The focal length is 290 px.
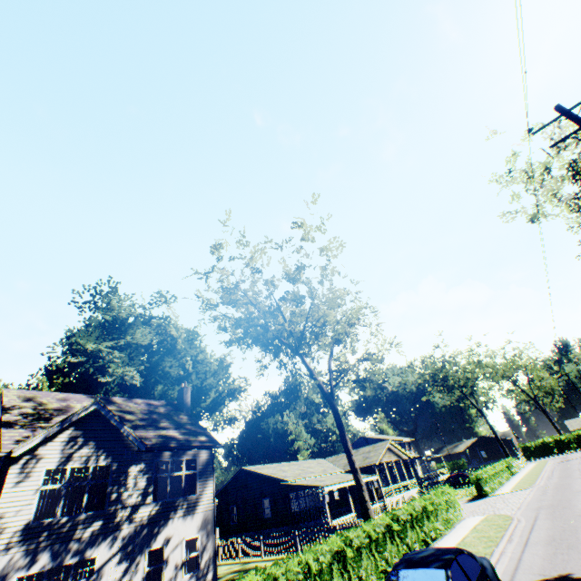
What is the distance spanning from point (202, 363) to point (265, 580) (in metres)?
49.4

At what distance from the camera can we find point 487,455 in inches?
2948

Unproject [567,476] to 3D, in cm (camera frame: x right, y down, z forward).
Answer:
(2605, 1743, 2728)

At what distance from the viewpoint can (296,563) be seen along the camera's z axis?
856 cm

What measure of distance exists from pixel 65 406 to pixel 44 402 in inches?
41.6

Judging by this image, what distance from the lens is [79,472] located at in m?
13.9

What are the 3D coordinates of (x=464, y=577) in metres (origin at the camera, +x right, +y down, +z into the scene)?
(3.73, 6.16, 6.23)

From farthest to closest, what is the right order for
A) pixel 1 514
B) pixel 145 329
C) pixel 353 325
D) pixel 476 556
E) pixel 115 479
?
1. pixel 145 329
2. pixel 353 325
3. pixel 115 479
4. pixel 1 514
5. pixel 476 556

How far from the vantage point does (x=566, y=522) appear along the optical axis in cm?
1346

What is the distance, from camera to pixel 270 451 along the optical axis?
67.7 m

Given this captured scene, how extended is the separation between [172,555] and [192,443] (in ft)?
17.0

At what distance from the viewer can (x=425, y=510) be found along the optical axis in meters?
15.7

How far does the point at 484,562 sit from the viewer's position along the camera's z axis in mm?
7273

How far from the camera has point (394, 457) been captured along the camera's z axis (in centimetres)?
3712

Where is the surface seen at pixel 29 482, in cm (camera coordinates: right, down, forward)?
(-1102, 811, 1227)

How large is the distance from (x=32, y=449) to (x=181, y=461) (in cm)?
1006

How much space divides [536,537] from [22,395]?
87.8 feet

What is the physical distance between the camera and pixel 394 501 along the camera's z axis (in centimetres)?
3231

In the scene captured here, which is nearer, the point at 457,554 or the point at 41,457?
the point at 457,554

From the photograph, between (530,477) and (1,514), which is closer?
(1,514)

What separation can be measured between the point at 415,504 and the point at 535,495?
13.7 m

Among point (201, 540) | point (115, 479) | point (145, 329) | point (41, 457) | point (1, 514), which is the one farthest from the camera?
point (145, 329)

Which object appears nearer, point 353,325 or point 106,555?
point 106,555
